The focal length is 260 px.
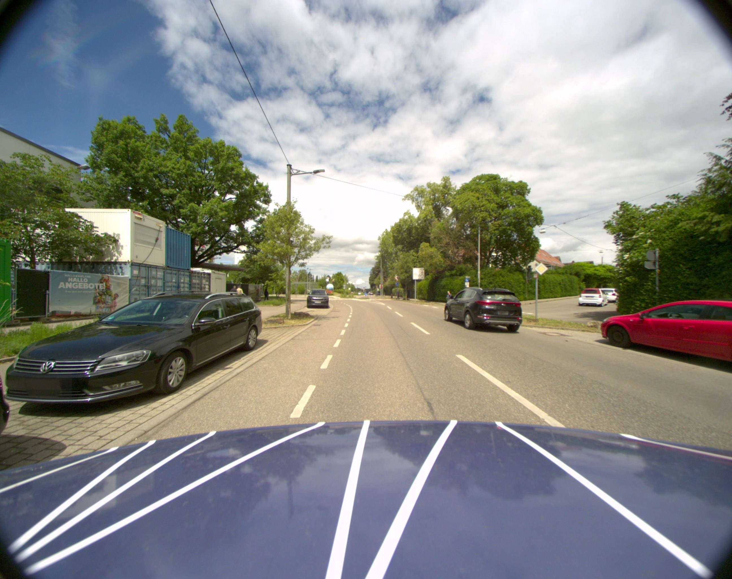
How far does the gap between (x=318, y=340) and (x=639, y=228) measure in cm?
1490

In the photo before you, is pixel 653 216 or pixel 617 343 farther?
pixel 653 216

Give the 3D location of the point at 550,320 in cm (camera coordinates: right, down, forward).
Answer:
(1014, 155, 1427)

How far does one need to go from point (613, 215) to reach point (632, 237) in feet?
4.39

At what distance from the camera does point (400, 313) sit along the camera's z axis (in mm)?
17768

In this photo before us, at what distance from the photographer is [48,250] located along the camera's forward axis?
460 inches

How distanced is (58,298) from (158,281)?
214 inches

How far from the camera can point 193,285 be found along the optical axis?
18.9 meters

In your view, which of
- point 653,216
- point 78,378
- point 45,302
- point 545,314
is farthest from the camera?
point 545,314

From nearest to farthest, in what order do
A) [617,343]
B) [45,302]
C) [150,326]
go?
1. [150,326]
2. [617,343]
3. [45,302]

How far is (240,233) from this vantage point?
78.5 feet

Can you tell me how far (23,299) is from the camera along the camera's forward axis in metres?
9.38

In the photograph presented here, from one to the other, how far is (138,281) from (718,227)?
24.3 metres

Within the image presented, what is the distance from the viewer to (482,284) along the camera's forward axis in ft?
93.4

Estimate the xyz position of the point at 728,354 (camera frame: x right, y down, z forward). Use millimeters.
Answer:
(6926, 1185, 4926)

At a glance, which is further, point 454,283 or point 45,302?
point 454,283

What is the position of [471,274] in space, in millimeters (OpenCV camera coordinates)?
(11690, -1950, 28986)

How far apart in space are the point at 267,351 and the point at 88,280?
10953 mm

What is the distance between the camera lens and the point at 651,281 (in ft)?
33.2

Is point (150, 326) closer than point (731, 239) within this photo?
Yes

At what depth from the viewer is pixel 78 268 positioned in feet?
44.5

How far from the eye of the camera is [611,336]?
24.1ft

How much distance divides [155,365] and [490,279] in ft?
99.4
